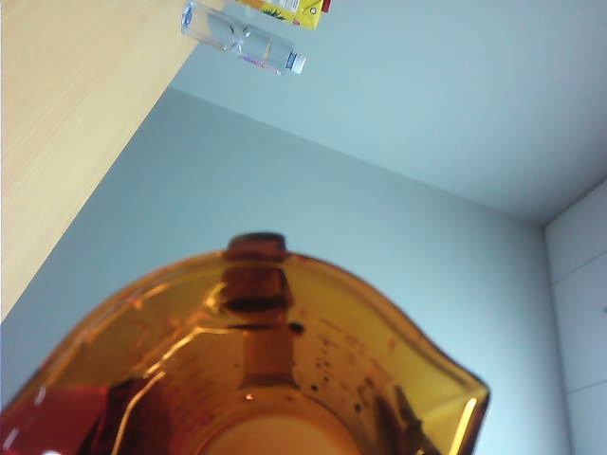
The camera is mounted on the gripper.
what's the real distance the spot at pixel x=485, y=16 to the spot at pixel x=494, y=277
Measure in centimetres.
I'd say 129.6 centimetres.
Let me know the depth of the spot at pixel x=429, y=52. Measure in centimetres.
Approximately 203.3 centimetres.
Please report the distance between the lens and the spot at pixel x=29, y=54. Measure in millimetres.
The camera is 409 millimetres from the spot at pixel x=29, y=54.
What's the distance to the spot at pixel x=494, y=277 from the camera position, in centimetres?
It's roughly 234.2 centimetres from the lens.
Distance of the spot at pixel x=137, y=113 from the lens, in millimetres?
It's roughly 732 millimetres from the lens.
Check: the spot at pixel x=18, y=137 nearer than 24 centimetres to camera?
No.
